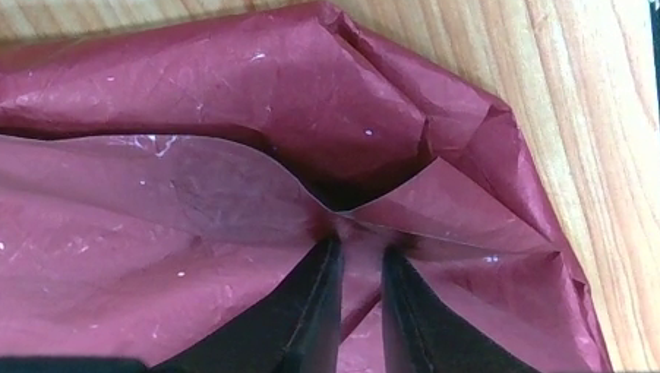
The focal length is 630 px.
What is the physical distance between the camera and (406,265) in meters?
0.129

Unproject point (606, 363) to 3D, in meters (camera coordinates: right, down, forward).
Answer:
(0.067, 0.043, 0.149)

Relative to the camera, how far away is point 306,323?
98 mm

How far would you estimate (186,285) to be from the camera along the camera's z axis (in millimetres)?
150

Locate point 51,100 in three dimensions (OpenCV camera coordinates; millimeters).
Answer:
(-57, -18, 130)

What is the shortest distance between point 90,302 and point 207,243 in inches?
1.48

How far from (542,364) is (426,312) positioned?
0.057m

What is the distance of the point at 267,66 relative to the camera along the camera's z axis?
0.120m

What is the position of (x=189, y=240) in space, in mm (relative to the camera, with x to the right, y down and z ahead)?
(-32, 12, 145)

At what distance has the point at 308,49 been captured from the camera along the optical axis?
0.380 feet

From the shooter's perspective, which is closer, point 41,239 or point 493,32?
point 493,32

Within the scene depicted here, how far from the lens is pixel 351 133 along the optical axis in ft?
0.415

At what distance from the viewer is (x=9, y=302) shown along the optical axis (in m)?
0.161

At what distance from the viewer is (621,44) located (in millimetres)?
108

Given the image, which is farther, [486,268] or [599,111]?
[486,268]

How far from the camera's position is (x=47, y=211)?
0.145m

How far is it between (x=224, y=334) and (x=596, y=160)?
0.260 feet

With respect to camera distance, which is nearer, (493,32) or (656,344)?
(493,32)

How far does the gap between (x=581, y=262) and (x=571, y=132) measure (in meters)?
0.035

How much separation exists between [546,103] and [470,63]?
1.7cm
